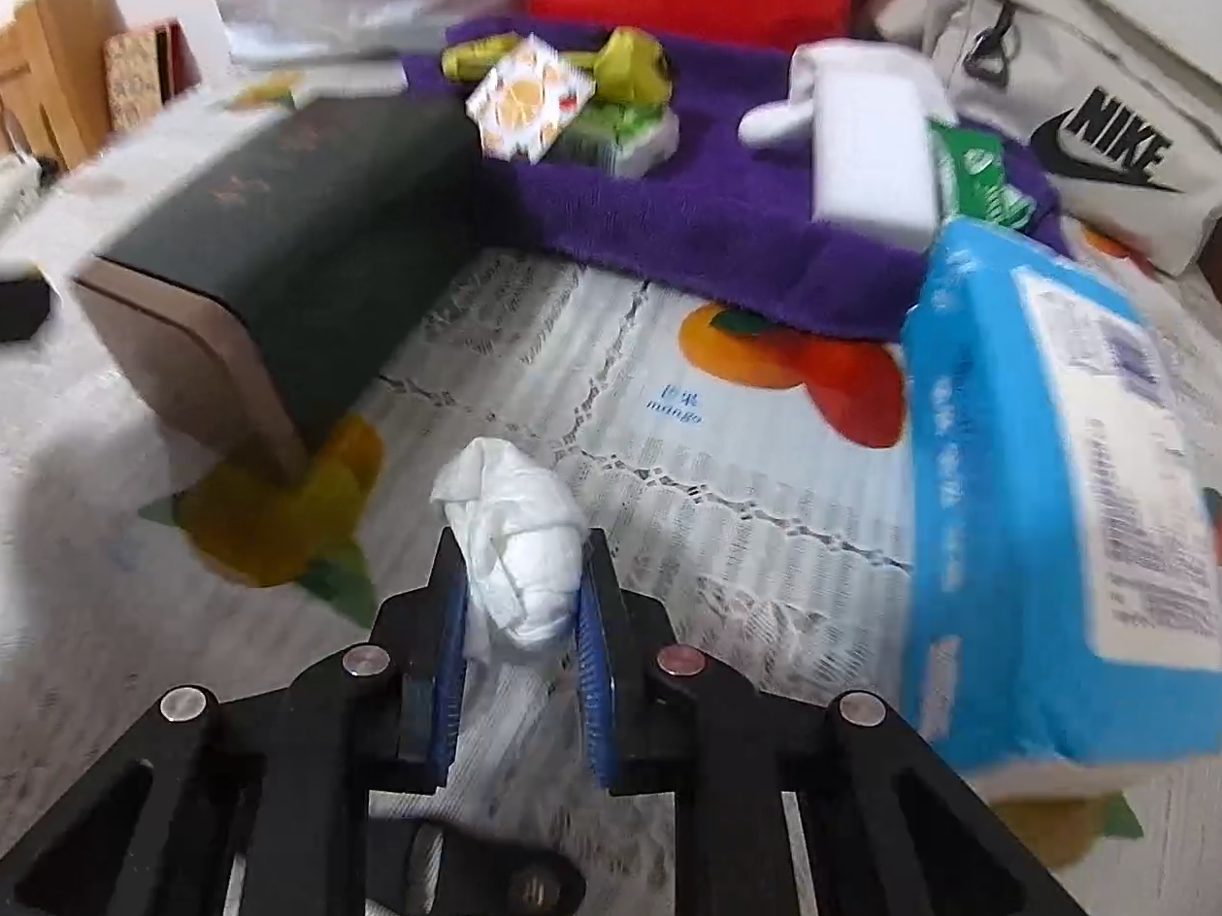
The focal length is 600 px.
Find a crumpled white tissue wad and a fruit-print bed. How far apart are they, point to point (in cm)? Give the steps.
Crumpled white tissue wad: pixel (511, 550), depth ≈ 10.5 cm
Fruit-print bed: pixel (26, 434), depth ≈ 17.4 cm
Gap across the image ≈ 19.3 cm
Depth gap = 17.4 - 10.5 = 6.9 cm
Straight-line distance = √(gap across the image² + depth gap²) = √(19.3² + 6.9²) = 20.5 cm
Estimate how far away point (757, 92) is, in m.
0.311
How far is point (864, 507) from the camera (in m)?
0.149
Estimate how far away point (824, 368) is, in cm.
18.3
